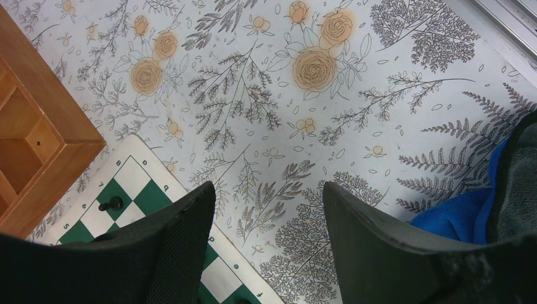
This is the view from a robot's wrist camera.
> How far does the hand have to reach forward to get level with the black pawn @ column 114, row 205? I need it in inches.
2.8 inches
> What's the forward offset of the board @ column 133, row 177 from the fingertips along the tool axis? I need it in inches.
3.7 inches
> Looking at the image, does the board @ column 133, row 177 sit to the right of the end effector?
No
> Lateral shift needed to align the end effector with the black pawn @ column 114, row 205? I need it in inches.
6.9 inches left
